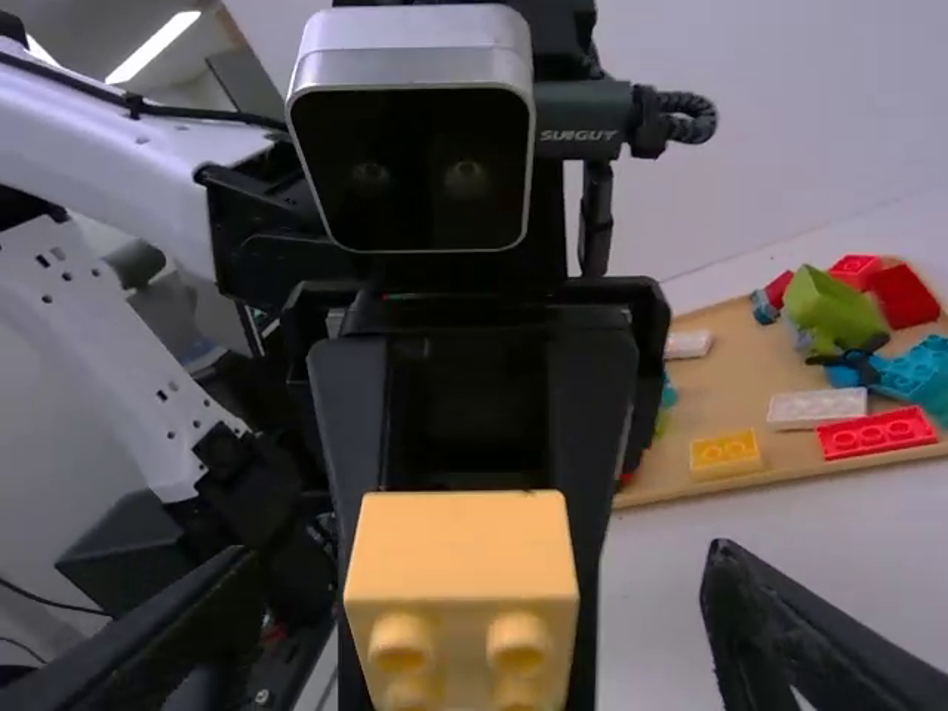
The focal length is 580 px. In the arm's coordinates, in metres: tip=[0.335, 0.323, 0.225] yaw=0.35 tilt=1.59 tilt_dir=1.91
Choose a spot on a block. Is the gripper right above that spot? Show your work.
Block: pixel (464, 571)
Where the gripper would land: (480, 575)
Offset right in the image ≈ 0.003 m
Offset up in the image ≈ -0.011 m
Image right, in the arm's axes = (cos(yaw), sin(yaw)) = (cos(0.35), sin(0.35)) = (0.939, 0.343)
Image up, in the arm's axes = (-sin(yaw), cos(yaw)) = (-0.343, 0.939)
Move = offset right × image right + offset up × image up = 0.003 × (0.939, 0.343) + (-0.011) × (-0.343, 0.939) = (0.007, -0.009) m
Target = tip + move = (0.335, 0.323) + (0.007, -0.009) = (0.342, 0.314) m
Distance to move = √(0.007² + (-0.009)²) = 0.011 m
Lined up (within 0.02 m)? 0.011 < 0.02, so yes
